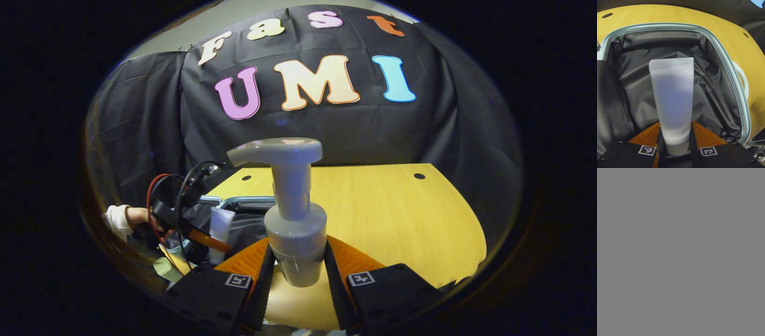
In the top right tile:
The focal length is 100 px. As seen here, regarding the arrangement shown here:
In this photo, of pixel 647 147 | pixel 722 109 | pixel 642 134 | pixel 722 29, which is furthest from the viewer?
pixel 722 29

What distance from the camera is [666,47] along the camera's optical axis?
20.1 cm

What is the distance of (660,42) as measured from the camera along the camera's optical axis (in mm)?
181

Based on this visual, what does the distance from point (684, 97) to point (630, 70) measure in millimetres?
130

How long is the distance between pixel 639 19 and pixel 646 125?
36.6 cm

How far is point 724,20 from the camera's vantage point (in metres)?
0.467

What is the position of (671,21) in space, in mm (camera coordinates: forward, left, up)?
(277, 35, 263)

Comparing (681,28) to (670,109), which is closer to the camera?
(670,109)

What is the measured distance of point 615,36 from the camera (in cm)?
12.0

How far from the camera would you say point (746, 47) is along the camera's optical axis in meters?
0.402

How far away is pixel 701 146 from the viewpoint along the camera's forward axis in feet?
0.224

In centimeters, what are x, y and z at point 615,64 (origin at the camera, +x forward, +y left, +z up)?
(14.7, 12.5, 4.3)

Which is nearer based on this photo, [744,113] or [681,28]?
[744,113]

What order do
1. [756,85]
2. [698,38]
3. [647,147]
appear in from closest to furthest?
[647,147], [698,38], [756,85]

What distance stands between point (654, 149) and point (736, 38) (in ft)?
1.950

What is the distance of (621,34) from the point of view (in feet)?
0.417

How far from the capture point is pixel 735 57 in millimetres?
317

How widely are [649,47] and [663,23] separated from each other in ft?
0.224

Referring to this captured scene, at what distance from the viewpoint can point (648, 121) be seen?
0.468 feet

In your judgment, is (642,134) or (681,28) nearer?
(642,134)

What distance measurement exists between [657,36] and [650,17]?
0.669ft

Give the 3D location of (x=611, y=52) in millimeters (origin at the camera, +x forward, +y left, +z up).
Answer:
(123, 120, 62)

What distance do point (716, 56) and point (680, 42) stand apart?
8.7 cm
